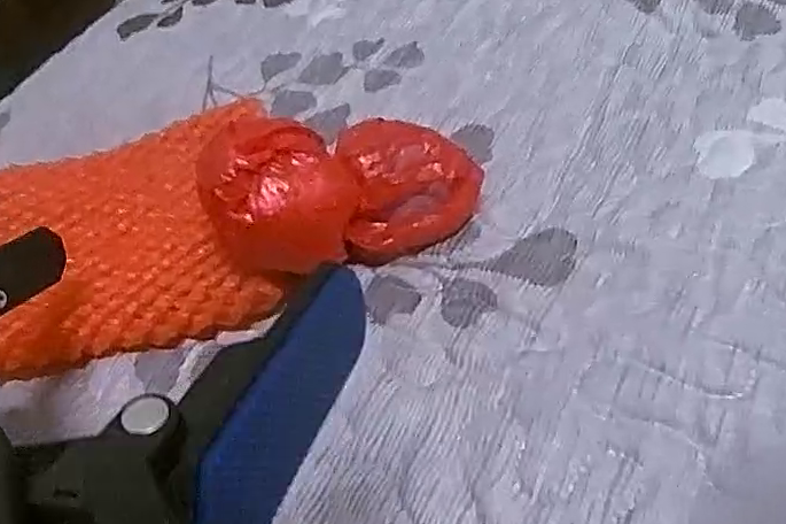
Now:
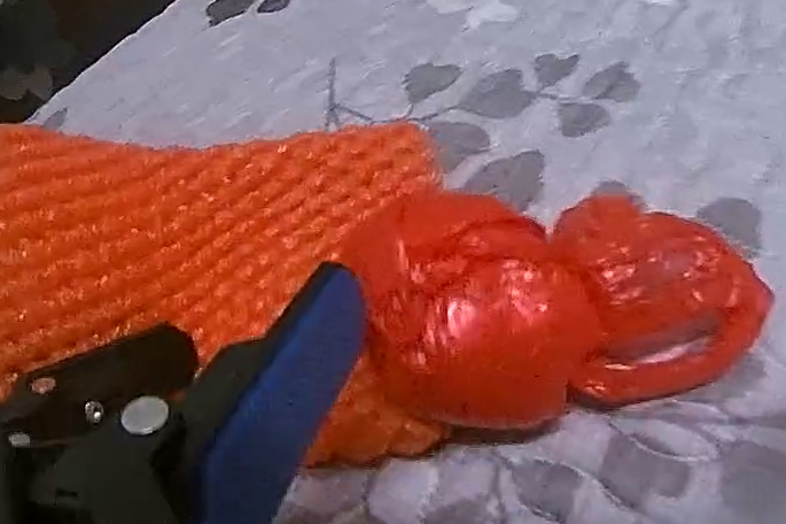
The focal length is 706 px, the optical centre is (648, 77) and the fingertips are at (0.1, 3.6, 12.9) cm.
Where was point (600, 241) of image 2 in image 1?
[359, 140]
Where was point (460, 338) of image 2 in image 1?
[271, 204]
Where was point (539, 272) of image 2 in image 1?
[317, 159]
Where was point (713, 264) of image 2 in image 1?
[435, 150]
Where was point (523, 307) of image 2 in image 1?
[308, 181]
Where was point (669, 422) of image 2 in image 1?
[411, 267]
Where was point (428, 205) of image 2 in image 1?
[251, 117]
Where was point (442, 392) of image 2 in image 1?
[259, 244]
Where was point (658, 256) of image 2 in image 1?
[396, 146]
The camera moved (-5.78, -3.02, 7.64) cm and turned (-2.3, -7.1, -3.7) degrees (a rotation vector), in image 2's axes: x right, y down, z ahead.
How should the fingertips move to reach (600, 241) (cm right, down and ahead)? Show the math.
Same point in image 1: (359, 140)
Lens distortion: large, but it has little effect on this depth
With the camera's turn undone = (359, 140) rotated by (2.3, 7.1, 3.7) degrees = (455, 94)
Disparity in y = 94 − 241 = -147 px
Pixels from centre = 94 − 77 = 17 px
Depth = (focal length × move down − pixels from centre × move ahead) ÷ disparity = (706 × (-3.02) − 17 × 7.64) ÷ (-147) = (-2132.12 − 129.88) ÷ (-147) = -2262 ÷ (-147) = 15.4 cm
Right of the camera = (x − centre x) × depth ÷ focal length = (600 − 648) × 15.4 ÷ 706 = -1.0 cm
Down from the camera = (y − centre y) × depth ÷ focal length = (241 − 77) × 15.4 ÷ 706 = 3.6 cm
Offset = (right, down, depth) − fingertips = (-1.0, 3.6, 15.4) − (0.1, 3.6, 12.9) = (-1.1, 0.0, 2.5) cm
Is that point where the fingertips would close? no
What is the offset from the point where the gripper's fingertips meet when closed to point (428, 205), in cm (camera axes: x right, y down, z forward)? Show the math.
Same point in image 1: (251, 117)
Lens distortion: large, but it has little effect on this depth
With the camera's turn undone = (251, 117) rotated by (2.3, 7.1, 3.7) degrees = (359, 66)
Disparity in y = 66 − 205 = -139 px
Pixels from centre = 66 − 77 = -11 px
Depth = (focal length × move down − pixels from centre × move ahead) ÷ disparity = (706 × (-3.02) − (-11) × 7.64) ÷ (-139) = (-2132.12 − (-84.04)) ÷ (-139) = -2048.08 ÷ (-139) = 14.7 cm
Right of the camera ≈ -4.8 cm
Down from the camera ≈ 2.8 cm
Offset = (right, down, depth) − fingertips = (-4.8, 2.8, 14.7) − (0.1, 3.6, 12.9) = (-4.9, -0.8, 1.8) cm
Is that point where the fingertips would close? no
